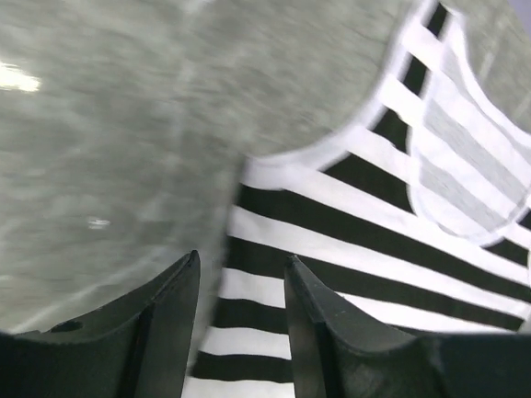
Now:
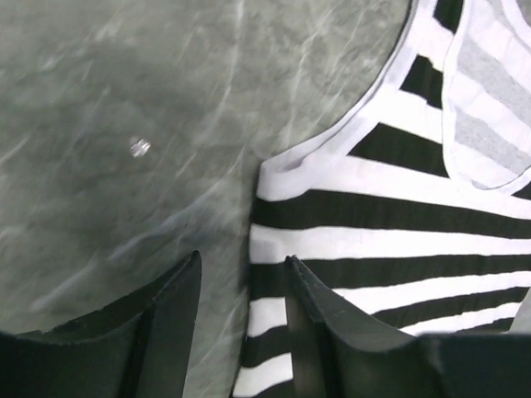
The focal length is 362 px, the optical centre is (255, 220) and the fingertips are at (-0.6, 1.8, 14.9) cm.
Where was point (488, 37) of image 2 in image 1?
[453, 106]
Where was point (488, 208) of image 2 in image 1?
[455, 252]
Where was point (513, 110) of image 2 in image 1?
[481, 171]
